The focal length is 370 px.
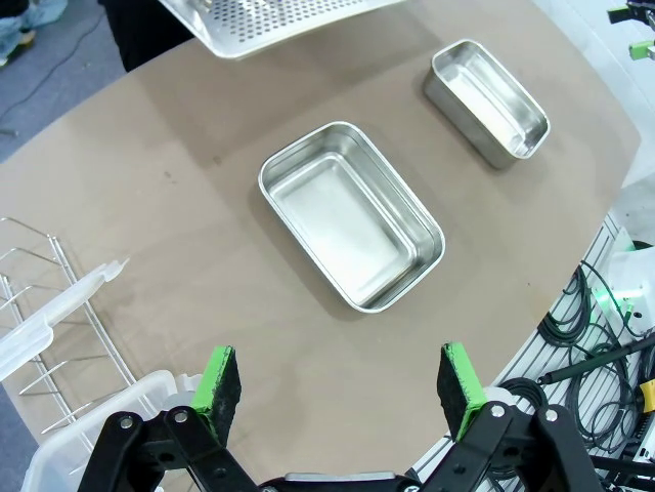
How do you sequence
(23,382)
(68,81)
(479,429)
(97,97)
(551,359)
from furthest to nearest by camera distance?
(68,81)
(551,359)
(97,97)
(23,382)
(479,429)

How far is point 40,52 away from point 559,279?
214.5 cm

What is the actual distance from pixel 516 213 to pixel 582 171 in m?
0.203

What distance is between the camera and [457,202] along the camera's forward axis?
445 mm

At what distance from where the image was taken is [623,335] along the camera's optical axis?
24.89 inches

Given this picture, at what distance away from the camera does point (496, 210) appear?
0.455 m

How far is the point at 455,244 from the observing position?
43.0cm

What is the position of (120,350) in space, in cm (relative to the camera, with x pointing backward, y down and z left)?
(-33.0, 10.5, 21.3)

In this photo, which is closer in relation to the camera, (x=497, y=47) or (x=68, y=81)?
(x=497, y=47)

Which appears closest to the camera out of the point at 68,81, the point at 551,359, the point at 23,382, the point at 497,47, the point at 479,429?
the point at 479,429

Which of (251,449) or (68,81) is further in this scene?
(68,81)

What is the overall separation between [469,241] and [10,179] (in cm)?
58.7

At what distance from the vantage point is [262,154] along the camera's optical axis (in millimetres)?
407

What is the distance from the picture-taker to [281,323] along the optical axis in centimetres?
37.0

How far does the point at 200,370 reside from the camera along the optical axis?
1.124 feet

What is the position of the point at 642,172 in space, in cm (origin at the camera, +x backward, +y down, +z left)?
(-119.2, -33.3, -139.2)

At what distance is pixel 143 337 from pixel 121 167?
0.628ft

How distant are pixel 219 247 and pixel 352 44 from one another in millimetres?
338

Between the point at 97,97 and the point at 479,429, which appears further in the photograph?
the point at 97,97

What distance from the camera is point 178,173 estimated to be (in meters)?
0.383

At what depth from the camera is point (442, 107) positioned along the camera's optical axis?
465 millimetres

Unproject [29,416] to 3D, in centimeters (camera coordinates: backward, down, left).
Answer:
(-28.2, 18.7, 33.2)

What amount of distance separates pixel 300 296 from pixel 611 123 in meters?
0.723
